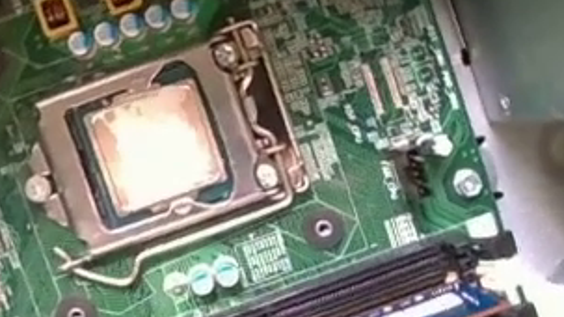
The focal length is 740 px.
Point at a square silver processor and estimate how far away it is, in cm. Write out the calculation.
Position in the image: (157, 148)
Opposite edges: (98, 166), (211, 126)
Size in the image = √((211 - 98)² + (166 - 126)²) = 120 px
Real size ≈ 3.3 cm
Distance = focal length · real size / size in the image = 740 · 3.3 / 120 = 20.4 cm
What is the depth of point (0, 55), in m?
0.207
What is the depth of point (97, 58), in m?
0.207
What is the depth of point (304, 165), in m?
0.209
